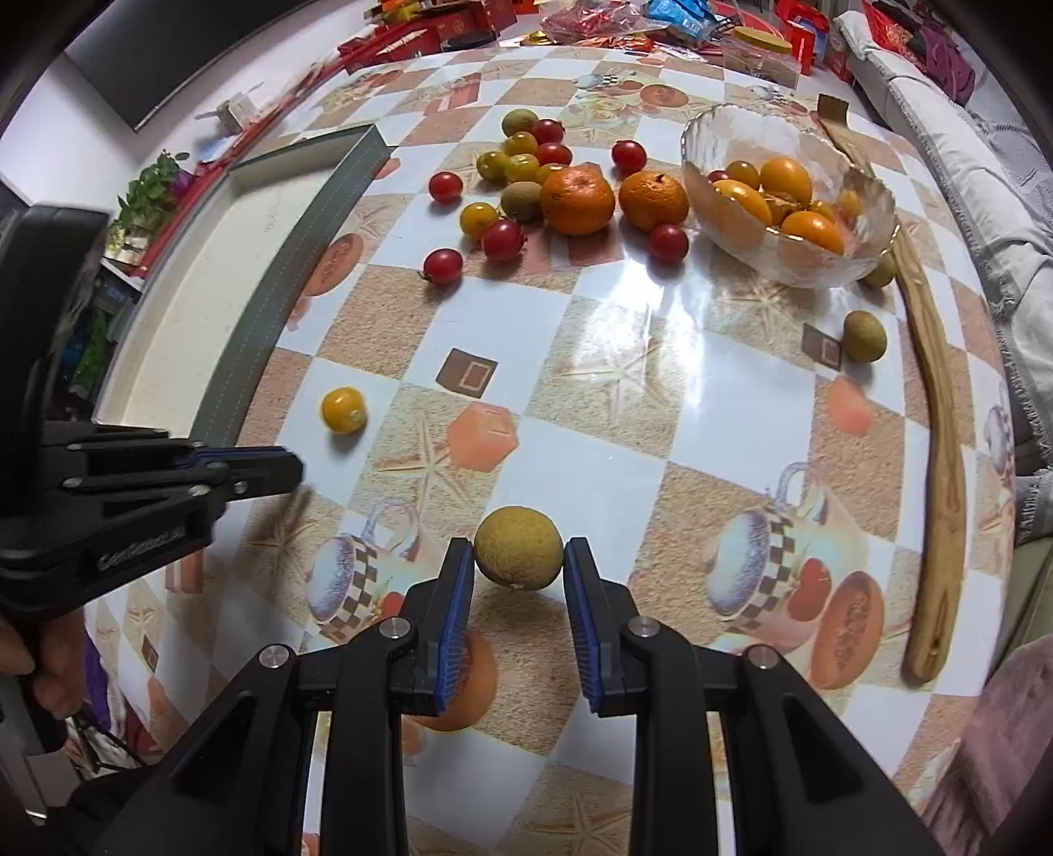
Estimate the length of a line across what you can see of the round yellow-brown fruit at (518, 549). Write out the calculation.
Real span: about 2.6 cm
Edges: (518, 506), (518, 589)
Apparent span = 589 - 506 = 83 px
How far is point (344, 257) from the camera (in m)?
0.229
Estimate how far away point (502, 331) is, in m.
0.189
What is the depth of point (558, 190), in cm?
17.2
